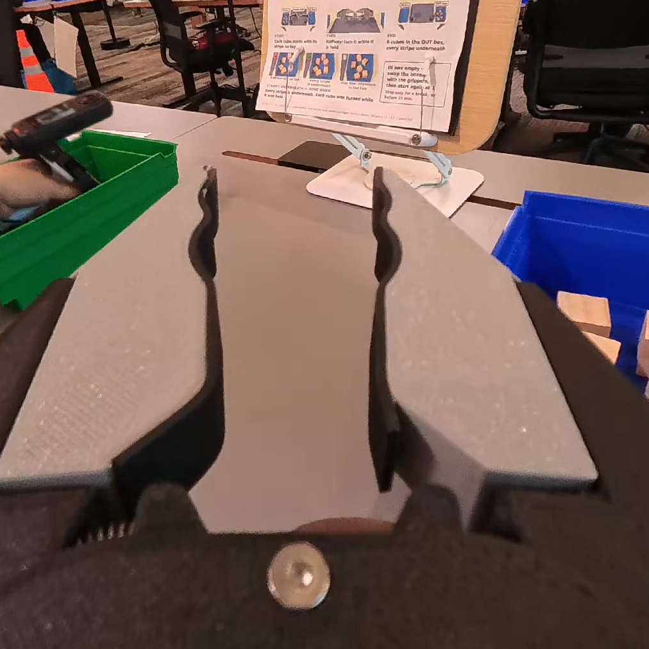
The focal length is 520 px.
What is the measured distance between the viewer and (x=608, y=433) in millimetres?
74

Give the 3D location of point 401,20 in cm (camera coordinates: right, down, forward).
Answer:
(8.7, -34.4, 52.9)

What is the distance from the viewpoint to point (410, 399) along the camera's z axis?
76 mm

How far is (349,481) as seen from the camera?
400 millimetres

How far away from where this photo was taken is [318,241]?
643 mm

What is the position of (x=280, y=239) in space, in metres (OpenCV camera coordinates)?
(-0.058, -0.115, 0.654)

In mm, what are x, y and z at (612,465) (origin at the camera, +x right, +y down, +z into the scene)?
(35, 16, 71)

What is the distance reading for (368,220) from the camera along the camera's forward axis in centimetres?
67.7

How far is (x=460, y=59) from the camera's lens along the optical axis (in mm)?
510

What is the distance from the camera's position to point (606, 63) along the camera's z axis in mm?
1782

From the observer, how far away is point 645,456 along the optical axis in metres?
0.07

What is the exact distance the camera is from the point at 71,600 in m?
0.05
